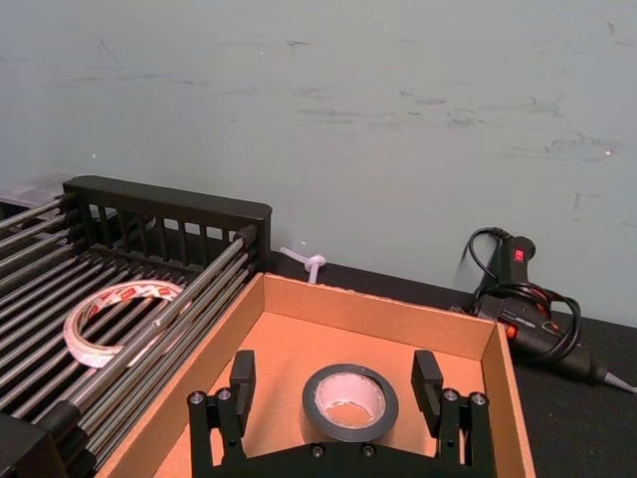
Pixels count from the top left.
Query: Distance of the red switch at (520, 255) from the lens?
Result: Approximately 34.0 centimeters.
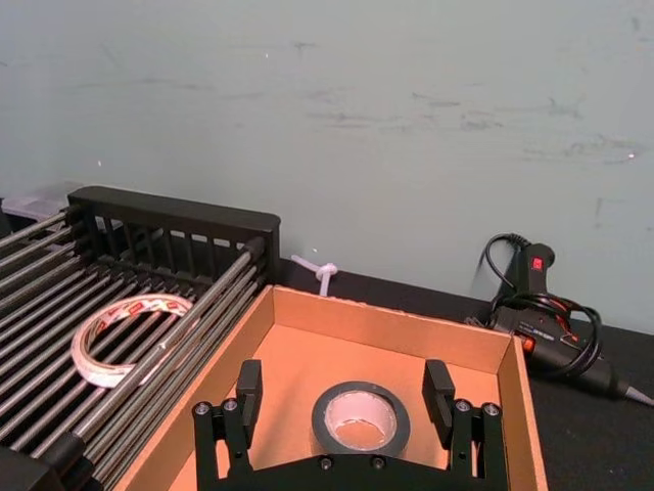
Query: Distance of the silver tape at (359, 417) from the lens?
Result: Approximately 26.9 centimeters.
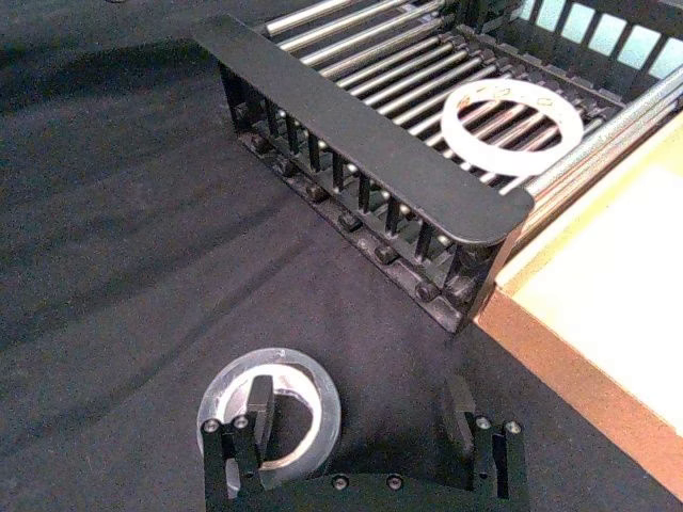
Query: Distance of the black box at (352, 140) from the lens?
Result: Approximately 17.9 centimeters.
